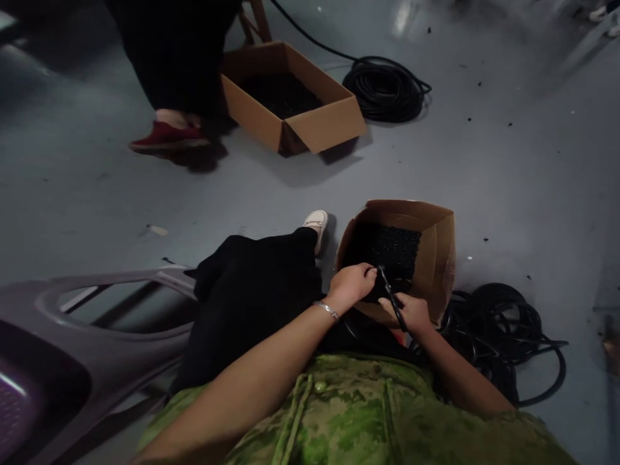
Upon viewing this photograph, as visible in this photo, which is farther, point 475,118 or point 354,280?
point 475,118

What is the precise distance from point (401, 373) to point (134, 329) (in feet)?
2.803

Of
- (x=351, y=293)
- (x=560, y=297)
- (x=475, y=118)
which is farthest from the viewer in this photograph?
(x=475, y=118)

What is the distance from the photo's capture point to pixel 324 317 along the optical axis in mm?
296

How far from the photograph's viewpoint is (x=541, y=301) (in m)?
0.713

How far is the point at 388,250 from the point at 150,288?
31.28 inches

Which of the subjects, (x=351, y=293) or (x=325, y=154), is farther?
(x=325, y=154)

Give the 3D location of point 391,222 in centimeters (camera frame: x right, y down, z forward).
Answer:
(31.1, -5.2, 75.2)

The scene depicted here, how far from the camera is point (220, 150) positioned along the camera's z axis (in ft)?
3.331

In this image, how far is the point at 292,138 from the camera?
878 millimetres

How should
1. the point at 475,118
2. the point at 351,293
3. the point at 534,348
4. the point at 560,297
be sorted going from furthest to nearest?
the point at 475,118, the point at 560,297, the point at 534,348, the point at 351,293

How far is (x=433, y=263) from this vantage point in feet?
1.902

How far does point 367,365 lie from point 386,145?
3.804 ft

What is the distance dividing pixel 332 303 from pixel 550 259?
1.328m

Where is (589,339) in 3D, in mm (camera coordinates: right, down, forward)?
(1401, 751, 644)

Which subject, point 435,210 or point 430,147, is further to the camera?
point 430,147

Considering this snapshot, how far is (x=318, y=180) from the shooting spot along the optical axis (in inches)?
36.54

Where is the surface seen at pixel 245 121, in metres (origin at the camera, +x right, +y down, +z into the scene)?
(-0.231, -0.579, 0.952)

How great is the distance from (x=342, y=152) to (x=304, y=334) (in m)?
0.976

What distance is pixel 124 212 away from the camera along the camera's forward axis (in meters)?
0.998

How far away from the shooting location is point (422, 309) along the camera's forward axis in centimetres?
35.3

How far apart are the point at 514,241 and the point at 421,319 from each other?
96.6 cm

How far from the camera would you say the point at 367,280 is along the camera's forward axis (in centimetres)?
34.7
